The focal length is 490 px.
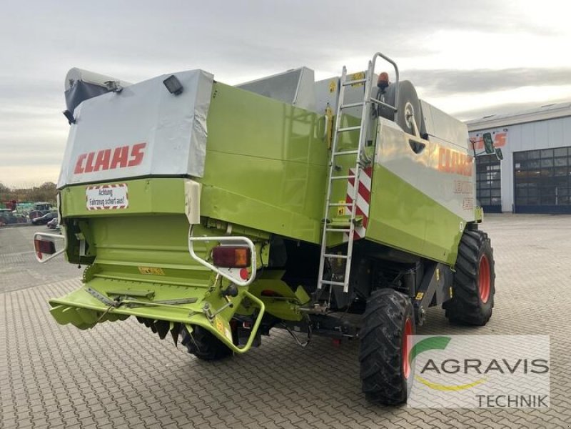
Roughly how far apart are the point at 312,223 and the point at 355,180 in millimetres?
494

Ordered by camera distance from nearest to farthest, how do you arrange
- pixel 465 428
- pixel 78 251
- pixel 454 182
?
1. pixel 465 428
2. pixel 78 251
3. pixel 454 182

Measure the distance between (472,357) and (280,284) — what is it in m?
2.30

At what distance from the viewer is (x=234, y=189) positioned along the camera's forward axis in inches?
137

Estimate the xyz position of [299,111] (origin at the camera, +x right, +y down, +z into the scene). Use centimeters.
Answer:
(11, -82, 394)

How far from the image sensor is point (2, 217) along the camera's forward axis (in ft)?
134

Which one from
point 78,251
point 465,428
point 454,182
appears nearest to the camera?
point 465,428

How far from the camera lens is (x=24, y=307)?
29.5 feet

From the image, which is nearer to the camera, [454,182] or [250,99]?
[250,99]

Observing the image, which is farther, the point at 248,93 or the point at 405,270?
the point at 405,270

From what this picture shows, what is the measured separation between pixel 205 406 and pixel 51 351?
9.44 ft

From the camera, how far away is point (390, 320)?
3855 mm

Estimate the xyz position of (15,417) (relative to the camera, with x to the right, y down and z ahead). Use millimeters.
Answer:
(-2309, 1729, 4180)

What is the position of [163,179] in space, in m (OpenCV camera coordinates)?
(-0.82, -0.23, 3.31)

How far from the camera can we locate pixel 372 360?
379cm

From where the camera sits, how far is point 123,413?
4.12m

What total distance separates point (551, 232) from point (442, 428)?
18.5m

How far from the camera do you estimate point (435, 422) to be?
3.68 m

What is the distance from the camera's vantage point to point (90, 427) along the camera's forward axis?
3900 millimetres

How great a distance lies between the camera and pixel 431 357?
5164 mm

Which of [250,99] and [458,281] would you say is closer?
[250,99]

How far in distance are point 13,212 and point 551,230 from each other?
4461cm

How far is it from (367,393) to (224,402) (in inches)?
49.6
